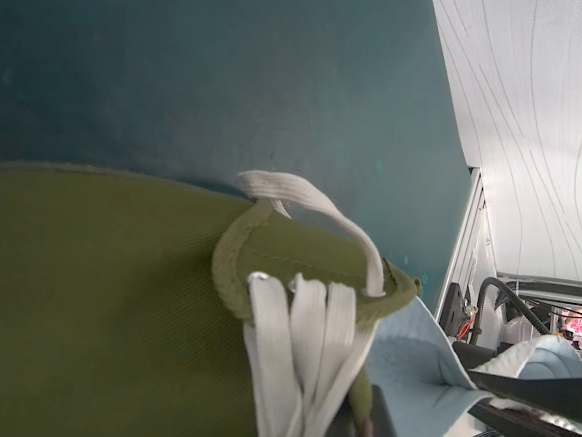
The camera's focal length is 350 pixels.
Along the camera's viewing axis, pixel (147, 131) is 15 cm out.
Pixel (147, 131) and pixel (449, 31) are 43 cm apart.
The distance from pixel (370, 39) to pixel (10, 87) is 24 cm.
